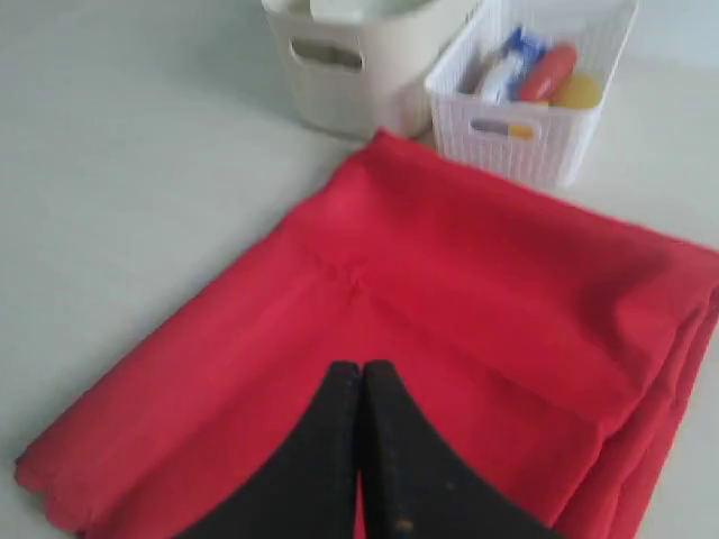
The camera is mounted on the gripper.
- Does the spot at pixel (x=381, y=480) appear closer to the camera than the spot at pixel (x=677, y=264) in this picture?
- yes
- Does the spot at pixel (x=590, y=82) appear closer to the camera than the spot at pixel (x=555, y=299) in this picture?
- no
- Does the spot at pixel (x=274, y=151) appear closer to the camera than the spot at pixel (x=484, y=365) in this picture?
- no
- Measure how far the spot at pixel (x=274, y=151) and the spot at pixel (x=57, y=474) are from each other. (Unit: mm)
- Roughly 355 millimeters in a straight line.
- How much distance separates the camera from the spot at pixel (x=57, y=474)? (Unit: mm)
- Estimated at 356 millimeters.
